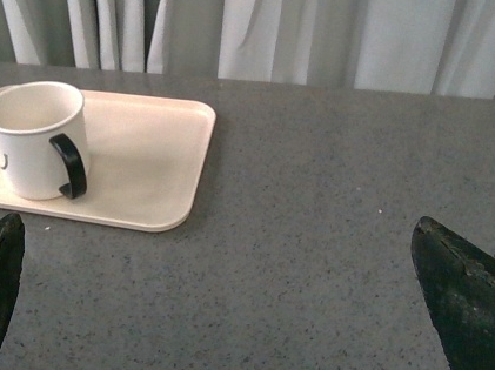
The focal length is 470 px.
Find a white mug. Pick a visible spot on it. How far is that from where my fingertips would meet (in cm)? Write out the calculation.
Where the fingertips would meet: pixel (217, 229), depth: about 10.0 cm
White mug: pixel (51, 170), depth: about 43.8 cm
Forward = object depth - fingertip depth = 43.8 - 10.0 = 33.8 cm
Right of the fingertips: about -12.9 cm
Down from the fingertips: about 2.1 cm
Straight-line distance = sqrt(forward^2 + right^2 + down^2) = sqrt(33.8^2 + (-12.9)^2 + 2.1^2) = 36.2 cm
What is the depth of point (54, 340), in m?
0.339
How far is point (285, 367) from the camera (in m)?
0.320
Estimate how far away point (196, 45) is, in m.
0.687
